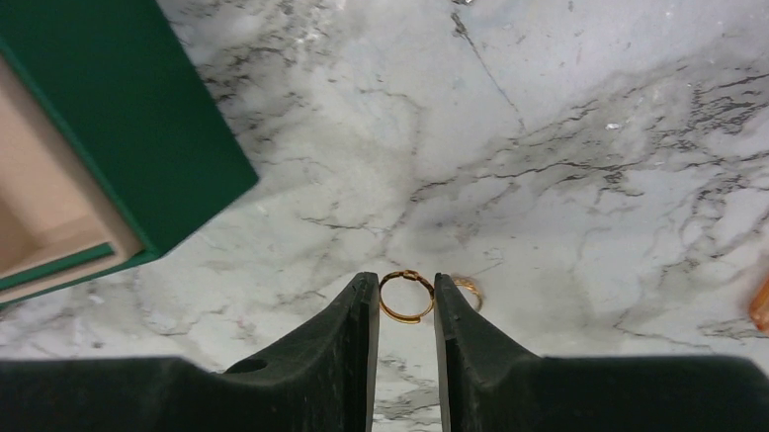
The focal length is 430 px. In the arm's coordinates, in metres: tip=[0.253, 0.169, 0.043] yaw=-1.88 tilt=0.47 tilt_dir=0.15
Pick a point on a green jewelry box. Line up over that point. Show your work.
Green jewelry box: pixel (91, 50)
Spot straight below the gripper: (424, 245)
Offset right in the picture ≈ -0.086 m
Offset up in the picture ≈ 0.076 m
Picture right, in the arm's axes = (cos(yaw), sin(yaw)) = (cos(-1.88), sin(-1.88)) = (-0.304, -0.953)
Picture up, in the arm's axes = (-sin(yaw), cos(yaw)) = (0.953, -0.304)
Move = offset right × picture right + offset up × picture up = -0.086 × (-0.304, -0.953) + 0.076 × (0.953, -0.304) = (0.099, 0.059) m
New position = tip + move = (0.253, 0.169) + (0.099, 0.059) = (0.352, 0.228) m
Length of the move = √(0.099² + 0.059²) = 0.115 m
Lined up before moving (within 0.02 m)? 0.115 ≥ 0.02, so no
